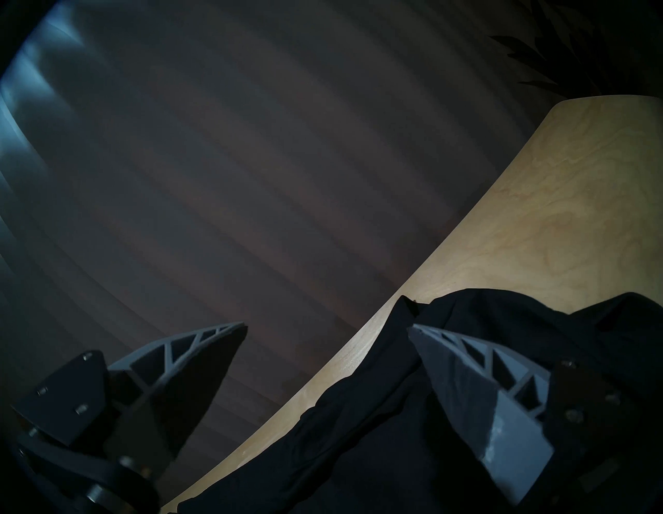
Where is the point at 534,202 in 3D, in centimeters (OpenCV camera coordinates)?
(20.7, -5.3, 22.6)

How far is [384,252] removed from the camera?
2.851ft

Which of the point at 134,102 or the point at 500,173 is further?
the point at 500,173

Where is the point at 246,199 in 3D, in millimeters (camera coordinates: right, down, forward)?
(-256, -174, 786)

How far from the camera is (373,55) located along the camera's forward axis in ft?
2.224

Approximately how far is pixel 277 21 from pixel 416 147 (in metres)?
0.563

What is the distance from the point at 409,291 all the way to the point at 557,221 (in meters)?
0.170

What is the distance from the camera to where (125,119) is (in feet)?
2.240

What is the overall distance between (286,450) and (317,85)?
2.756ft

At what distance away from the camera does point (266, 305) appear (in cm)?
89.8

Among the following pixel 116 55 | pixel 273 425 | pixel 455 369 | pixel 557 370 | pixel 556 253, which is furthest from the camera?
pixel 116 55

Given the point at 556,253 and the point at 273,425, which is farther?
the point at 273,425

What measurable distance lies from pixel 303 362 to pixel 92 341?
0.897 metres

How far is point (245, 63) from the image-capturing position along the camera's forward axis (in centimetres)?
66.0

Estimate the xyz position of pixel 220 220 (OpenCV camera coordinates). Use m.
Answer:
(-0.348, -0.111, 0.802)

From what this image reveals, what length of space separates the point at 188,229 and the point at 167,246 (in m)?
0.101

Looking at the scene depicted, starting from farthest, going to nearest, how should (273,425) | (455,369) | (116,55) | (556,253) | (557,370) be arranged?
1. (116,55)
2. (273,425)
3. (556,253)
4. (455,369)
5. (557,370)

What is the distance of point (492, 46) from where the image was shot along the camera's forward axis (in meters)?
0.674

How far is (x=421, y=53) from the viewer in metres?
0.682

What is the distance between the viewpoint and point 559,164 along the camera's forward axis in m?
0.220

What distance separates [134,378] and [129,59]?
104.7 centimetres

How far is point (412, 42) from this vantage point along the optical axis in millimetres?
670

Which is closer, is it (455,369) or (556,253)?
(455,369)
